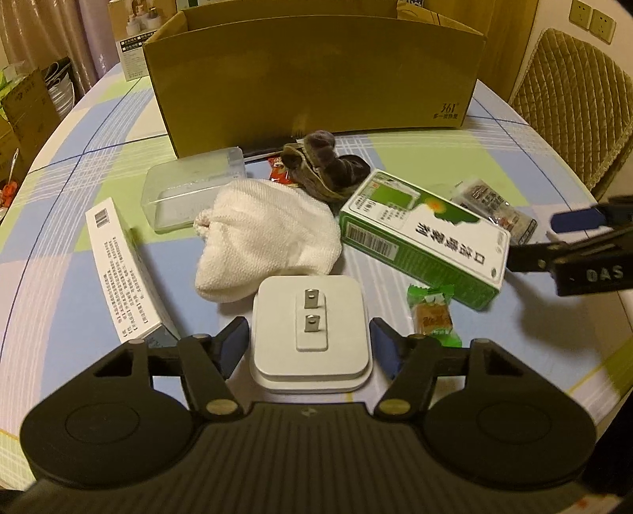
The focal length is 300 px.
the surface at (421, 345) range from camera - 9 cm
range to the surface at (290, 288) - 15 cm
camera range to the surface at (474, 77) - 25 cm
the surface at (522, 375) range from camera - 6 cm
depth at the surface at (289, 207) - 18 cm
